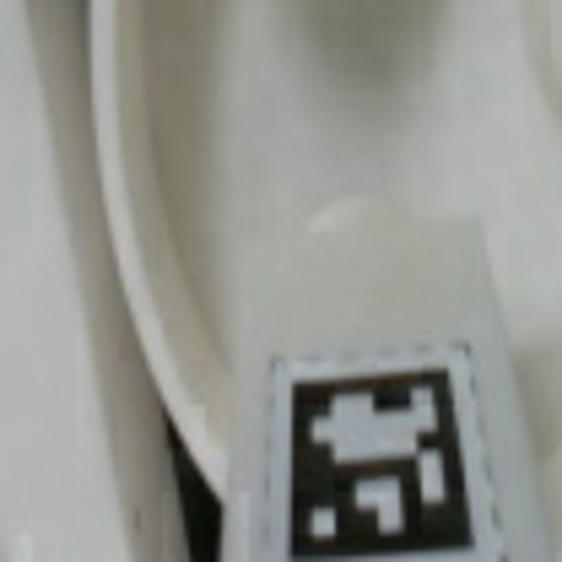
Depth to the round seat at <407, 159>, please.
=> ~152 mm
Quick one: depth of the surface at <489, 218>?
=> ~152 mm
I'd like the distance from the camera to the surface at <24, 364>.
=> ~137 mm
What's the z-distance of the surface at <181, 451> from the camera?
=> ~167 mm
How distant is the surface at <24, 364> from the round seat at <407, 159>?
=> ~67 mm
